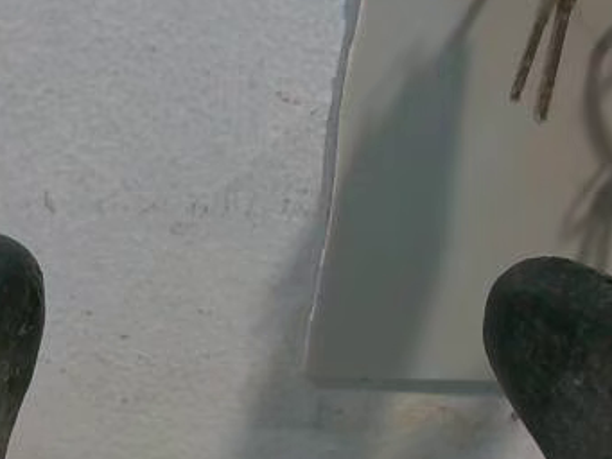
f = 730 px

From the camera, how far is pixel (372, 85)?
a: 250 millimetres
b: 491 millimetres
a: 250 millimetres
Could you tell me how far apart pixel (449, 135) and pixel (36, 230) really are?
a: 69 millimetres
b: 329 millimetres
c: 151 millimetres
c: 151 millimetres
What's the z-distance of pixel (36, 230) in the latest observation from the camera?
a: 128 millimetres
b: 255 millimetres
b: 255 millimetres
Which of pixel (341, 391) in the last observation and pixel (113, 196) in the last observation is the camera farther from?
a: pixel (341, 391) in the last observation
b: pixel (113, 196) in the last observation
a: pixel (341, 391) in the last observation
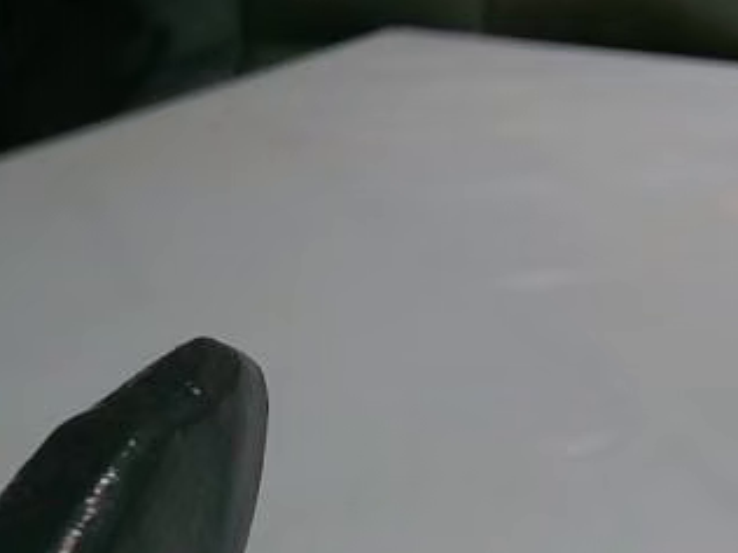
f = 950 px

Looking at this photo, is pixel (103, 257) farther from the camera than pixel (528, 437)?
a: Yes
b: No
a: Yes
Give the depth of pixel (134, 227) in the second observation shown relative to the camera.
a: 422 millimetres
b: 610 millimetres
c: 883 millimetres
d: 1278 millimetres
a: 422 millimetres
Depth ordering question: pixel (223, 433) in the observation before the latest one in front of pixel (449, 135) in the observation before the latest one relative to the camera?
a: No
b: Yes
a: No
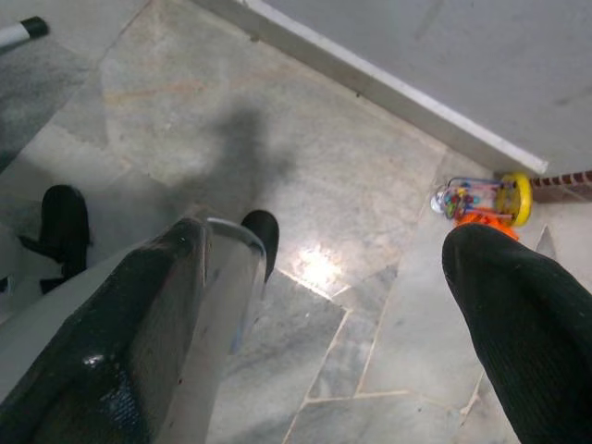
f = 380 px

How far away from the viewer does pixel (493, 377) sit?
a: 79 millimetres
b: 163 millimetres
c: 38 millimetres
a: 79 millimetres
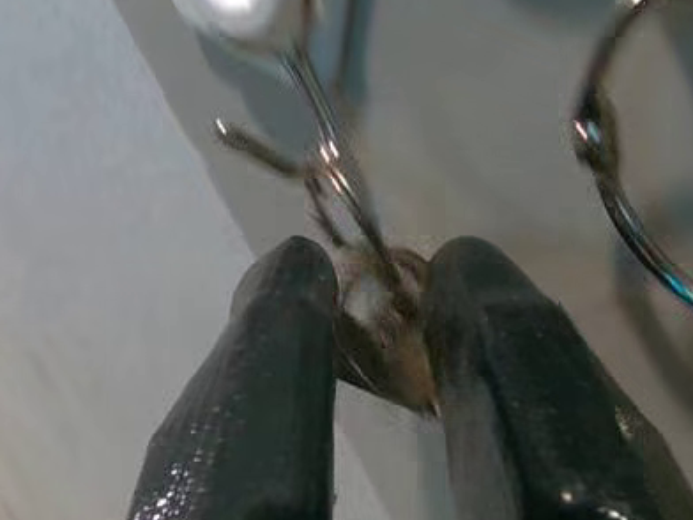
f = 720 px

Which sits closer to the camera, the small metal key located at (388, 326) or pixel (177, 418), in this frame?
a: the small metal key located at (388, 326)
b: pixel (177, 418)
b: pixel (177, 418)
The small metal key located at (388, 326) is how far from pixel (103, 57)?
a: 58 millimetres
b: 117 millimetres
b: 117 millimetres
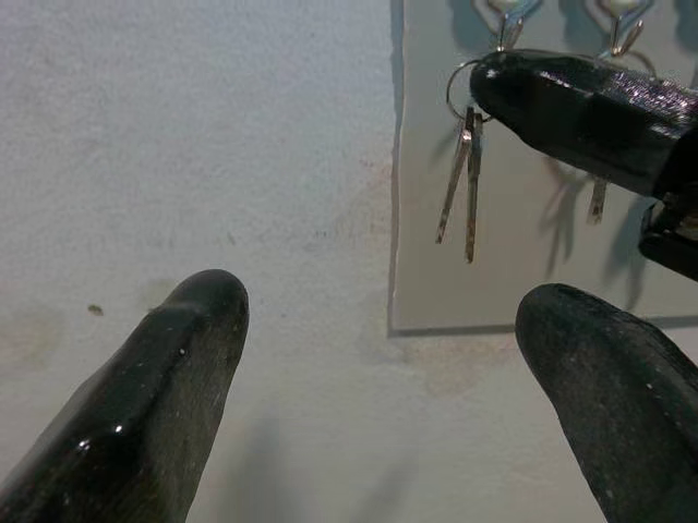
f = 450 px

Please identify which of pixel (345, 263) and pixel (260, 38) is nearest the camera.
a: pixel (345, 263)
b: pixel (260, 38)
b: pixel (260, 38)
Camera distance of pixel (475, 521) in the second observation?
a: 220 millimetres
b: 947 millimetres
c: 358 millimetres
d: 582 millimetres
a: 220 millimetres
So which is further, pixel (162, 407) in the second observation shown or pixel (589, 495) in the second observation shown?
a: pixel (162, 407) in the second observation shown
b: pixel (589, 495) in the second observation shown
b: pixel (589, 495) in the second observation shown
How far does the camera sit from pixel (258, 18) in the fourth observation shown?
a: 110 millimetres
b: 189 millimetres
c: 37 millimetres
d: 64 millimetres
a: 110 millimetres
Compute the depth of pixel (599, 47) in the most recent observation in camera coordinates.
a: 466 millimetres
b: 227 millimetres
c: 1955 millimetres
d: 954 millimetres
b: 227 millimetres
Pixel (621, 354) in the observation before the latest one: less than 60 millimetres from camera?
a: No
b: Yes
a: No
